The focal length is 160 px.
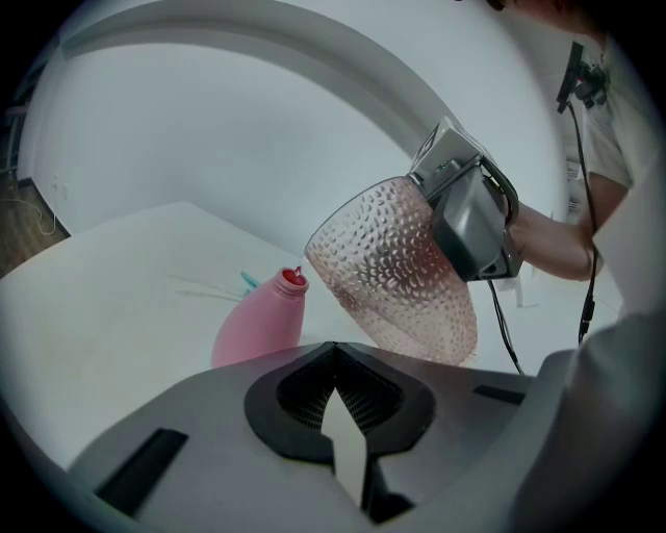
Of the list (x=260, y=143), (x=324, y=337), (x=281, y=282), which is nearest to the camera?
(x=281, y=282)

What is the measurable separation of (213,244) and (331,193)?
402 millimetres

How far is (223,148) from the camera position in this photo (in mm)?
390

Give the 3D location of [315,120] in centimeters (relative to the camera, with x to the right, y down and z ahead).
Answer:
(-6.2, -48.8, 41.1)

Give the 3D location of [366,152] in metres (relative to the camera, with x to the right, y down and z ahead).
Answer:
(0.116, -0.407, 0.484)

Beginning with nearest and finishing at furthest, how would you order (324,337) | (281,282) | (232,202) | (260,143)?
1. (281,282)
2. (324,337)
3. (260,143)
4. (232,202)

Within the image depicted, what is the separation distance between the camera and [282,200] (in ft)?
1.656

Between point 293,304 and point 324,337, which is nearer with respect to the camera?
point 293,304

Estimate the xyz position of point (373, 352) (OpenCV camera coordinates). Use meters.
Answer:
(0.025, 0.056, 0.093)

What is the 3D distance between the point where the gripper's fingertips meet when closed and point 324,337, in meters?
0.206

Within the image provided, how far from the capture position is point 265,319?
107 mm

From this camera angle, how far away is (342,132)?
1.452ft

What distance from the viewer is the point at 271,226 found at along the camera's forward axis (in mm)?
534

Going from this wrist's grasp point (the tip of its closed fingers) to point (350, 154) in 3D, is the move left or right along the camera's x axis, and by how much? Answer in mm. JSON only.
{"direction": "right", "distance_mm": 47}

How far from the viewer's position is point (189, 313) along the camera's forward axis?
0.167 metres

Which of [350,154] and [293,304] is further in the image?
[350,154]

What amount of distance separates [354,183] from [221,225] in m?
0.466

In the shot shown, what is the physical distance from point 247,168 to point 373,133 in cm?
45.5

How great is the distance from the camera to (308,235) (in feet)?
1.884

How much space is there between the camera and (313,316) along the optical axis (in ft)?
1.086

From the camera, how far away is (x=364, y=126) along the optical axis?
44.2 centimetres

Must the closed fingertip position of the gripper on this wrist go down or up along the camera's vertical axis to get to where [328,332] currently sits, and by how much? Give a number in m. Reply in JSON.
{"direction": "down", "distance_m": 0.085}

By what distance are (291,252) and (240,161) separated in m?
0.370

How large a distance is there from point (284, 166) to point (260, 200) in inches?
5.58

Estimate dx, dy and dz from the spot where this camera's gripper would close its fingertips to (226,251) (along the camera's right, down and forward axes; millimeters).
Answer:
(-266, -89, 223)

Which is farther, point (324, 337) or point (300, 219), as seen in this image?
point (300, 219)

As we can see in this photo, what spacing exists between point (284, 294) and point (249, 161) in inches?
21.52
